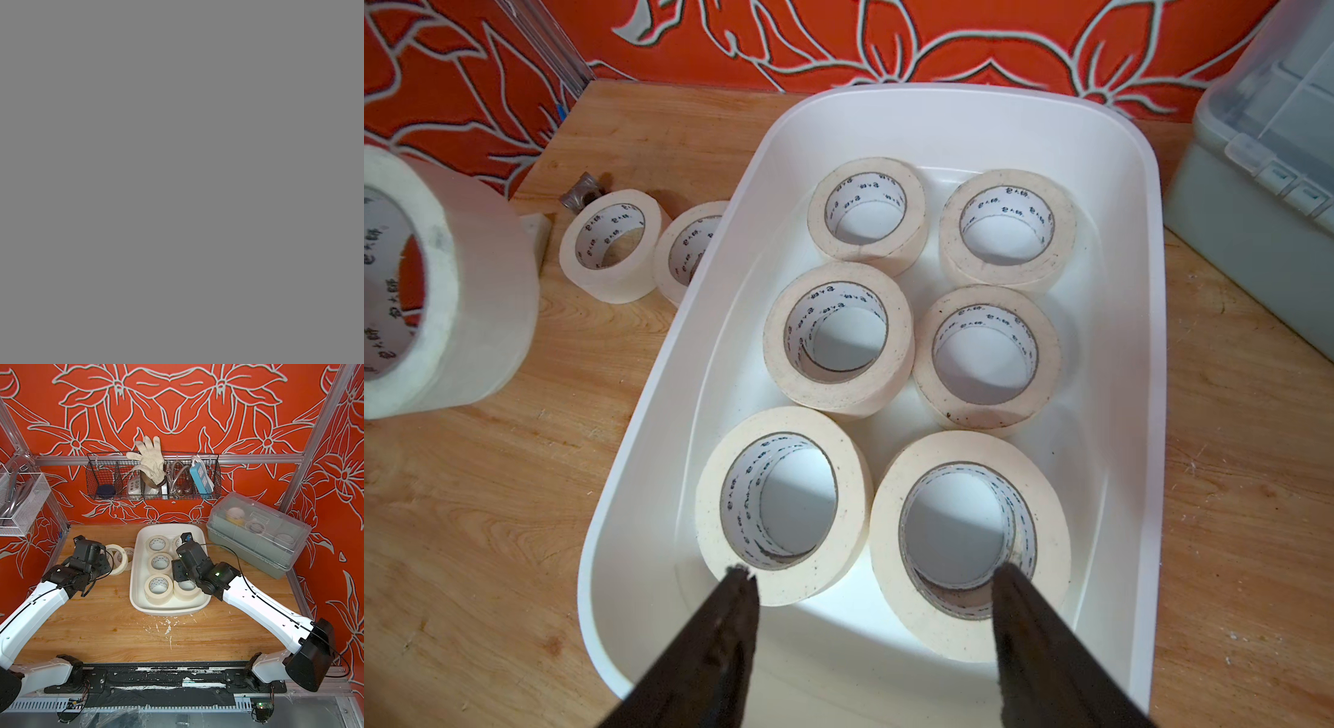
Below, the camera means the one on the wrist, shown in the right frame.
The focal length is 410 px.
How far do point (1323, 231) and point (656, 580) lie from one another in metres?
0.498

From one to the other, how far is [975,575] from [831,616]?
11.0 centimetres

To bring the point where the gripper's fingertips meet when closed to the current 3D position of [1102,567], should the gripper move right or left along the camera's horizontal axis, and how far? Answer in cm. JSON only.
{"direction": "right", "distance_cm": 15.0}

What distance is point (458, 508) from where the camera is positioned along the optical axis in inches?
16.31

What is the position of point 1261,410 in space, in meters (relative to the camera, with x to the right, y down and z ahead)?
(0.318, 0.033, 0.297)

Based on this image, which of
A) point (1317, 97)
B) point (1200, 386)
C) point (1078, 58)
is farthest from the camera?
point (1078, 58)

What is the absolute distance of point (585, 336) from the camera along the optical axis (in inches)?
18.20

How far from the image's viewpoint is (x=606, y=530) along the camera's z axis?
0.277 metres

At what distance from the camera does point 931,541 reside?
31.0 cm

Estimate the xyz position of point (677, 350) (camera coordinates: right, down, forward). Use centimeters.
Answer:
(-13.3, -1.0, 32.6)

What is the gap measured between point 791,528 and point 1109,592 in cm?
22.4

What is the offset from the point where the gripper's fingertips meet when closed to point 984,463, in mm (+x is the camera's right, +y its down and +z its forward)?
(80, 9, 158)

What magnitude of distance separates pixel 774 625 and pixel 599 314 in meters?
0.359

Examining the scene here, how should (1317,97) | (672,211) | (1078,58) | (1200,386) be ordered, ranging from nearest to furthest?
(1317,97), (1200,386), (1078,58), (672,211)

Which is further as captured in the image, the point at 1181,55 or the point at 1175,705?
the point at 1181,55

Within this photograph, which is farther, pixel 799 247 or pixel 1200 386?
pixel 799 247

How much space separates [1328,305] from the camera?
0.870 ft

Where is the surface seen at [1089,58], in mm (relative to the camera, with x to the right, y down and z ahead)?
(252, -297, 405)

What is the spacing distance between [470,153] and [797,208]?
1.599 ft

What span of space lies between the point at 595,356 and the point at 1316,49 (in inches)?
23.87

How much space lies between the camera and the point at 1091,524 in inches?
10.70

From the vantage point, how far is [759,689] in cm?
27.0

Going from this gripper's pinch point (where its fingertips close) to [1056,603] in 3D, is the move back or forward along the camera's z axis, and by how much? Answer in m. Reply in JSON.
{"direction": "forward", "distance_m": 0.125}

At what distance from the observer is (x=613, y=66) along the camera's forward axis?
0.629 metres

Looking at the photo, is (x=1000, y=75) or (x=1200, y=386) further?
(x=1000, y=75)

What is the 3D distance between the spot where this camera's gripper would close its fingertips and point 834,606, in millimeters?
245

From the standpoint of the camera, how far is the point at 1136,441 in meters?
0.234
